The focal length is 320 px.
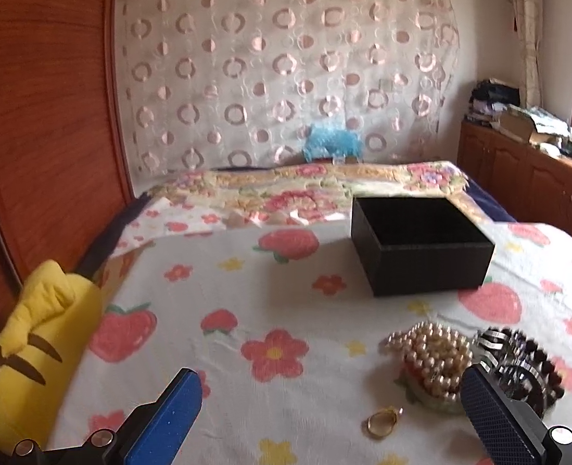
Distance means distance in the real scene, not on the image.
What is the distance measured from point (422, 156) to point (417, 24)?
1002 millimetres

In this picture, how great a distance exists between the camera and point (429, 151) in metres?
2.151

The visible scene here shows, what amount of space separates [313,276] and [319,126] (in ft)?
6.405

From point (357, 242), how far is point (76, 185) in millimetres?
941

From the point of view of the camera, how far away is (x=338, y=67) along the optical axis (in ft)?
6.289

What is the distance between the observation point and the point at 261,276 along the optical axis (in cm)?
34.7

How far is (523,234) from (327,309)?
14.29 inches

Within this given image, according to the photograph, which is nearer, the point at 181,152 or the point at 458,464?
the point at 458,464

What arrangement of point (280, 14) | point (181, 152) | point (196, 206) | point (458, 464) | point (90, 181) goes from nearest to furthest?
1. point (458, 464)
2. point (90, 181)
3. point (196, 206)
4. point (280, 14)
5. point (181, 152)

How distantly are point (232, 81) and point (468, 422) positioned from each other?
2148 millimetres

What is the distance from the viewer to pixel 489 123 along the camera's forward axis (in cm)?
180.6

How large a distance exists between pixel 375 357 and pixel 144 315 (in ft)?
0.750

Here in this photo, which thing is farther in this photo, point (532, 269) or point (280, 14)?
point (280, 14)

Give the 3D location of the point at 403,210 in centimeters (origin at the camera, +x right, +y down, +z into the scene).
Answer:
(14.7, -3.0, 38.8)

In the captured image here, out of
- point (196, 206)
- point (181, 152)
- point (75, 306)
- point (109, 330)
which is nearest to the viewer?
point (109, 330)

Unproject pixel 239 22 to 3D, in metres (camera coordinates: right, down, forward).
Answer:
(-0.348, -1.364, 1.740)

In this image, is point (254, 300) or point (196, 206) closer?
point (254, 300)

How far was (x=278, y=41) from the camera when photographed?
1819mm

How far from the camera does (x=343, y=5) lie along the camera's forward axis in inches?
66.85

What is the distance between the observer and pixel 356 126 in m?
2.111

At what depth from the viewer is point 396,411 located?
0.617 feet

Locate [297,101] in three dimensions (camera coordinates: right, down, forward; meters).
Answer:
(0.057, -0.883, 2.028)

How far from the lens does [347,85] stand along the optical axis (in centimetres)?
198.3
